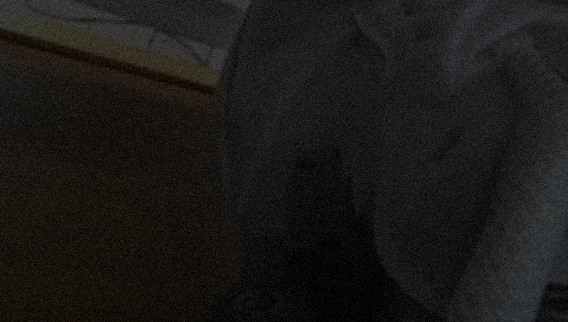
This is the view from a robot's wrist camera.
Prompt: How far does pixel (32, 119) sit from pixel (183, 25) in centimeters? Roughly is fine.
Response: 183 centimetres.

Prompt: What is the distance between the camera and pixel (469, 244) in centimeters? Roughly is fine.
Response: 8 centimetres.

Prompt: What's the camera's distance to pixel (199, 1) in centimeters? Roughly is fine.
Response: 198 centimetres.

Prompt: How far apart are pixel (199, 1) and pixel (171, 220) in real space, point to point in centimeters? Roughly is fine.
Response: 183 centimetres.

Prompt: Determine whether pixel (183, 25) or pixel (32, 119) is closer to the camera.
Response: Pixel (32, 119).

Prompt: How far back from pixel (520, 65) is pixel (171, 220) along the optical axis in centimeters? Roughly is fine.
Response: 13 centimetres.

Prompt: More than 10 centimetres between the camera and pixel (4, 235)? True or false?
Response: True.

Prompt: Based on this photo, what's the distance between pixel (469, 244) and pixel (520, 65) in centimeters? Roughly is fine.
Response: 3 centimetres.

